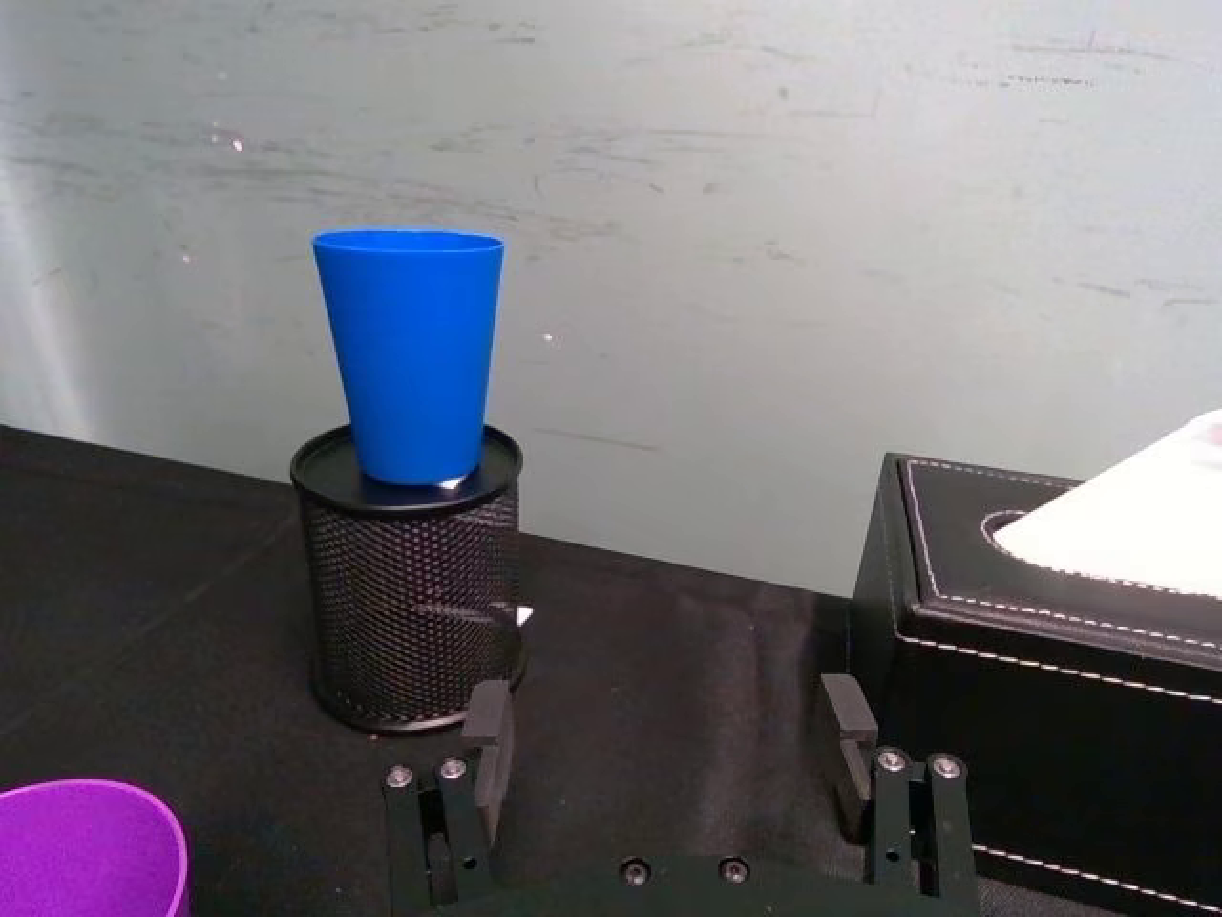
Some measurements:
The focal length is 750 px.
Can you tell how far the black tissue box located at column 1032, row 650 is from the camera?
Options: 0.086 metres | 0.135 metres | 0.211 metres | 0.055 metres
0.211 metres
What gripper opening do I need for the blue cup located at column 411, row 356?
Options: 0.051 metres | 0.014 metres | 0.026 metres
0.051 metres
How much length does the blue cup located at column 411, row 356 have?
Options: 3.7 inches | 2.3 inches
3.7 inches
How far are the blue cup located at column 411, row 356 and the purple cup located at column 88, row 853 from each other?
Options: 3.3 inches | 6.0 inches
6.0 inches
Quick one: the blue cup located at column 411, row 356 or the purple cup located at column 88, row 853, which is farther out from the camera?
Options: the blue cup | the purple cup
the blue cup
